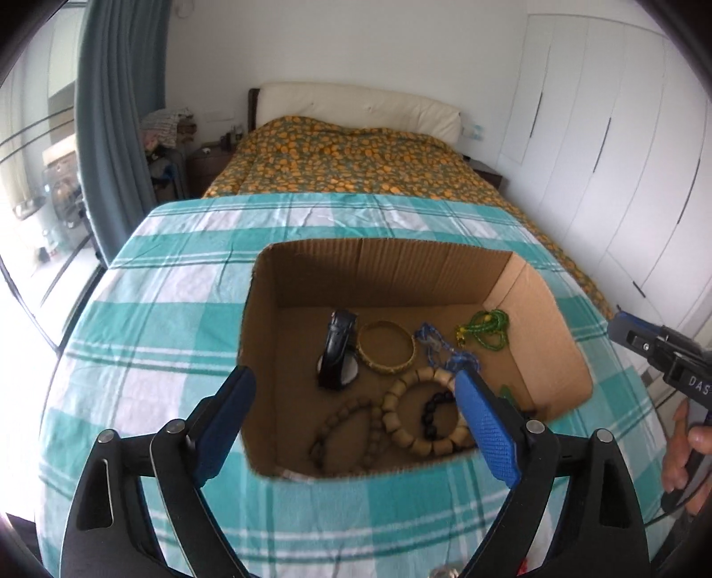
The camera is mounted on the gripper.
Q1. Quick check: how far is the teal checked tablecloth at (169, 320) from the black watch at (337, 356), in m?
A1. 0.216 metres

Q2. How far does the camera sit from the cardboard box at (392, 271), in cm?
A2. 28.8 centimetres

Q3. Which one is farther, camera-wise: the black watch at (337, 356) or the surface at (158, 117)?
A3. the surface at (158, 117)

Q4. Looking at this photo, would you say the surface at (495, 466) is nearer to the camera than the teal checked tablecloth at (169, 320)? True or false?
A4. true

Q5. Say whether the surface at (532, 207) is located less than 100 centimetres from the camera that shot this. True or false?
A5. false

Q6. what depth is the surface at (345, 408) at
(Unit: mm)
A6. 225 millimetres

